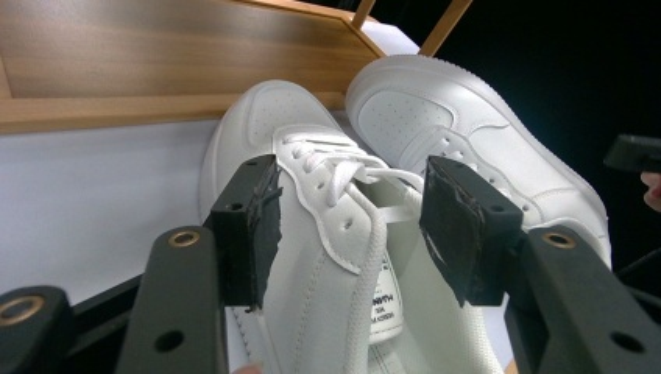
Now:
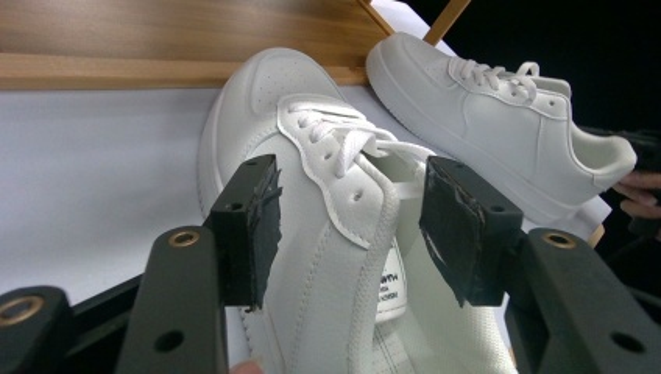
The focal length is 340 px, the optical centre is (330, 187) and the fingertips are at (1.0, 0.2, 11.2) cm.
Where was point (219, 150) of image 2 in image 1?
[218, 181]
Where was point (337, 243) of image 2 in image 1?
[330, 270]
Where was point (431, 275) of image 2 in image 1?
[428, 285]
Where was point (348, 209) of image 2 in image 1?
[339, 237]
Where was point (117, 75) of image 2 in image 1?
[121, 113]
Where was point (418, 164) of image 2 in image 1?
[407, 189]
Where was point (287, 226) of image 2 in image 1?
[284, 253]
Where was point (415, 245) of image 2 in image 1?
[412, 257]
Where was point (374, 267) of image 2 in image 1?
[365, 291]
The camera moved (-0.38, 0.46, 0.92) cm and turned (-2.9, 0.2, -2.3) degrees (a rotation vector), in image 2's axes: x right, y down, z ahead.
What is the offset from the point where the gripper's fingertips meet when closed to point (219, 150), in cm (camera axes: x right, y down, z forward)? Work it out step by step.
Same point in image 1: (218, 181)
Lens distortion: small
Corrected for the turn = (218, 181) rotated by (2.9, -0.2, 2.3) degrees = (217, 159)
Disparity in y = 159 - 150 = 9 px, too small to triangulate
Depth: about 18.8 cm
Right of the camera = (x - centre x) * depth / focal length = (219 - 330) * 18.8 / 340 = -6.1 cm
Down from the camera = (y - centre y) * depth / focal length = (150 - 187) * 18.8 / 340 = -2.0 cm
Offset = (right, down, depth) - fingertips = (-6.1, -2.0, 18.8) - (1.0, 0.2, 11.2) = (-7.1, -2.2, 7.6) cm
Would the fingertips close on that exact spot? no
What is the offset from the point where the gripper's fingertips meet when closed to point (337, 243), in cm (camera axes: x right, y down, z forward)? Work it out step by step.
Same point in image 1: (330, 270)
Lens distortion: small
Corrected for the turn = (330, 270) rotated by (2.9, -0.2, 2.3) degrees = (326, 252)
Disparity in x = 326 - 337 = -11 px
Pixels from centre = 326 - 330 = -4 px
Depth = (focal length * move right - pixels from centre * move ahead) / disparity = (340 * (-0.38) - (-4) * 0.92) / (-11) = (-129.2 - (-3.68)) / (-11) = -125.52 / (-11) = 11.4 cm
Right of the camera = (x - centre x) * depth / focal length = (337 - 330) * 11.4 / 340 = 0.2 cm
Down from the camera = (y - centre y) * depth / focal length = (243 - 187) * 11.4 / 340 = 1.9 cm
Offset = (right, down, depth) - fingertips = (0.2, 1.9, 11.4) - (1.0, 0.2, 11.2) = (-0.8, 1.7, 0.2) cm
Would the fingertips close on that exact spot? maybe
